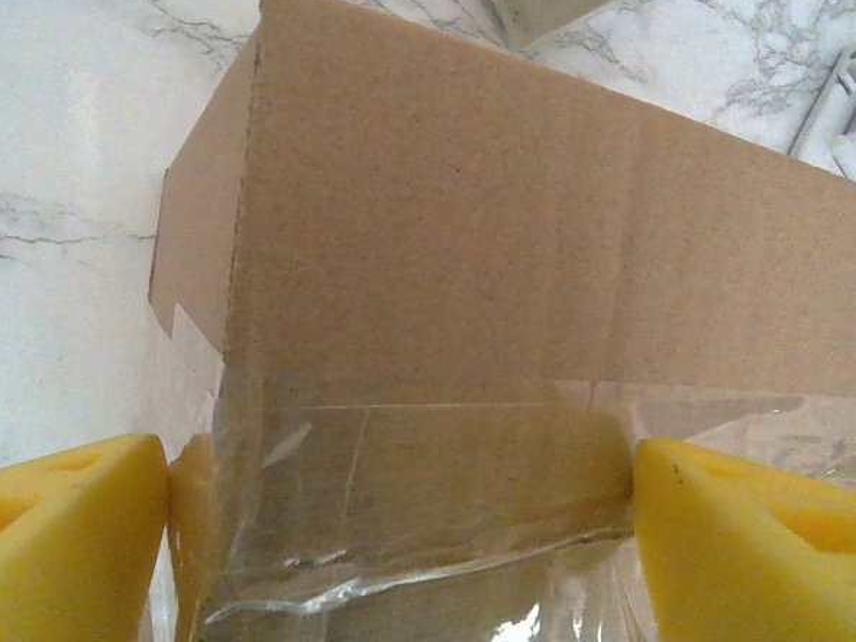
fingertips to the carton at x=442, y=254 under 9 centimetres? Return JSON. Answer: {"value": true}
